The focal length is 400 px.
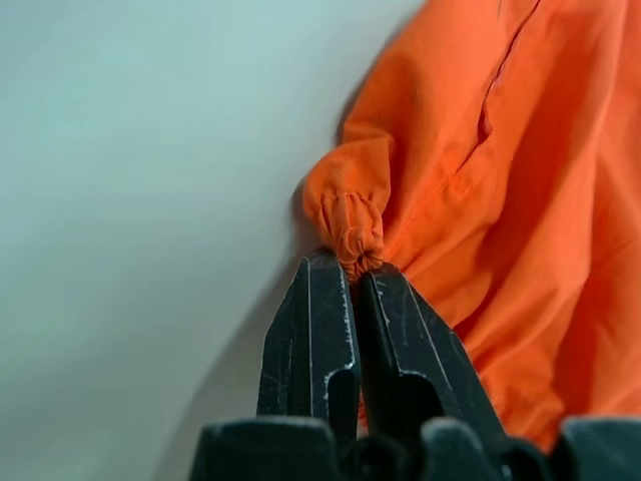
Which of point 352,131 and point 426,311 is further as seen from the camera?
point 352,131

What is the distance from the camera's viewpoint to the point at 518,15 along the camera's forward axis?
0.415 ft

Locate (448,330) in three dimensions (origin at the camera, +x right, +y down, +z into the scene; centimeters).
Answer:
(2.3, 1.6, 6.9)

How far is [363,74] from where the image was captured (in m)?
0.122

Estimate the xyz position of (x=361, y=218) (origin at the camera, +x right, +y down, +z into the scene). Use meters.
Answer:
(0.010, -0.005, 0.088)

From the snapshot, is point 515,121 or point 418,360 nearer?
point 418,360

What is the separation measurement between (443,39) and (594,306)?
0.102m

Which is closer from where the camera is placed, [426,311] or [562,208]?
[426,311]

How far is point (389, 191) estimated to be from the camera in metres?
0.097

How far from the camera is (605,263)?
0.134 m

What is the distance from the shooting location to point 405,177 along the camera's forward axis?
0.327 ft

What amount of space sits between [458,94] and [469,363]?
72 mm

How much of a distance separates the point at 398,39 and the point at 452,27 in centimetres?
1.5

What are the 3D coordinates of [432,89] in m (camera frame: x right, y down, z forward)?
(0.029, -0.038, 0.099)

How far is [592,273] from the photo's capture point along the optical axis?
13.4 centimetres

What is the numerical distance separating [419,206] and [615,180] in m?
0.086

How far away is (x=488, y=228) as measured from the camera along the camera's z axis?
0.386 ft

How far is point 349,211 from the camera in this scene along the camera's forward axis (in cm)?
8.9

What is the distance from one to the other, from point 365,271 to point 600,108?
4.06 inches

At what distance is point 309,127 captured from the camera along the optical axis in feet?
0.376

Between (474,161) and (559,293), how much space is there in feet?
0.157
